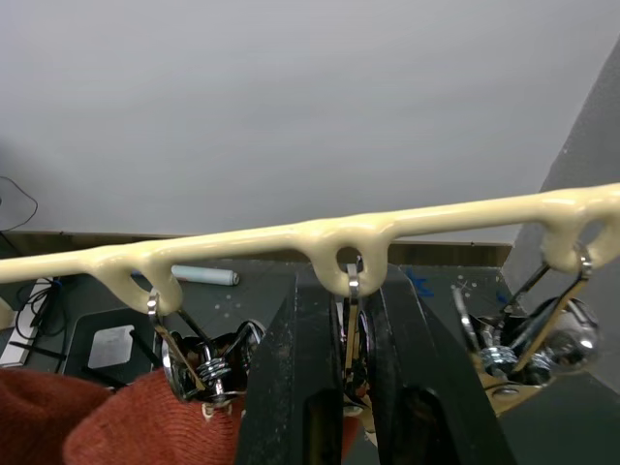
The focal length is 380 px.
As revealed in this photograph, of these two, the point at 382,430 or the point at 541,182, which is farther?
the point at 541,182

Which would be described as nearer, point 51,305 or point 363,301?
point 363,301

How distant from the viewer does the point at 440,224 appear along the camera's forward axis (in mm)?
71

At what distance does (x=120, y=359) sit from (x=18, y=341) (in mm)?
286

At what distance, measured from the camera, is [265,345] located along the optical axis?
0.067 meters

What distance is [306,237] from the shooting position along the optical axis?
71 mm

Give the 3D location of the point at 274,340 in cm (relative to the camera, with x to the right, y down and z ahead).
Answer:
(-0.7, 1.9, 6.8)

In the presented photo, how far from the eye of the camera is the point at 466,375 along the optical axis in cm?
6.2

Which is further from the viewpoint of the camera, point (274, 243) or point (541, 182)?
point (541, 182)

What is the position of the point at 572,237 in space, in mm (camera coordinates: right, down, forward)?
(51, 1, 73)

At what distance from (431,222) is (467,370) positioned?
0.087 ft

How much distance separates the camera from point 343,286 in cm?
7.7

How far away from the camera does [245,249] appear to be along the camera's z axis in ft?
0.248

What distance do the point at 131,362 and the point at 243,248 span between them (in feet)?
3.129

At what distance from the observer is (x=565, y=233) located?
7.2 cm

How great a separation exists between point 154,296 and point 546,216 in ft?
0.269

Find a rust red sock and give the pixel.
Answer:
(86,426)

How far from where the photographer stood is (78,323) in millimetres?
934
